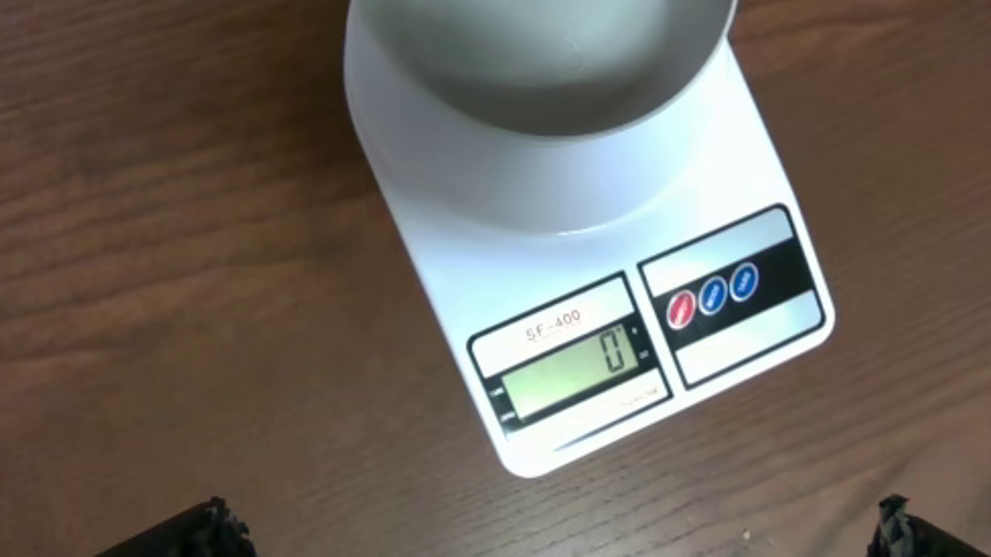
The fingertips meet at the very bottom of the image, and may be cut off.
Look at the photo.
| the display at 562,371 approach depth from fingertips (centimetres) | 15.1 |
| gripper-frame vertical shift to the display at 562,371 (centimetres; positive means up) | -6.0 |
